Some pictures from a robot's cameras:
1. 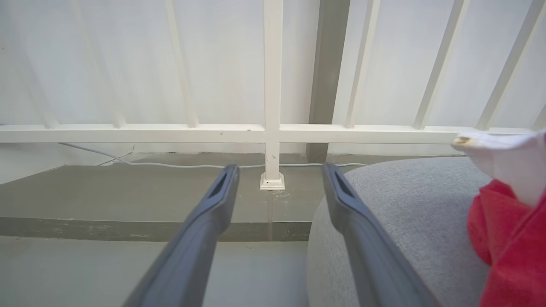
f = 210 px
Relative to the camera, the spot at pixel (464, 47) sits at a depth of 26.8 inches.
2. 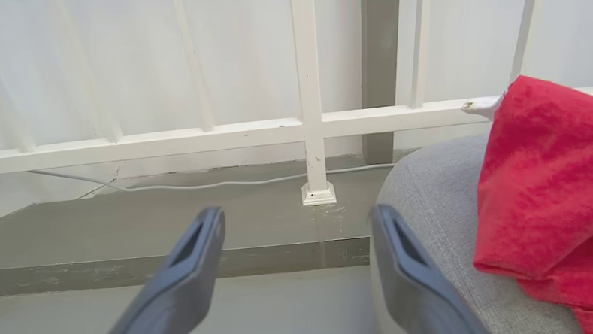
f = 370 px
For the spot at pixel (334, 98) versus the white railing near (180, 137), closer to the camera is the white railing near (180, 137).
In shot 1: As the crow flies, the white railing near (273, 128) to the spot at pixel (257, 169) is 8.5 inches.
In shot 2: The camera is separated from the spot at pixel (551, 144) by 9.2 inches.
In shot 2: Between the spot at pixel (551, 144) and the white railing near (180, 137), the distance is 25.2 inches.
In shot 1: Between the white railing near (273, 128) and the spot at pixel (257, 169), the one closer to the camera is the white railing near (273, 128).
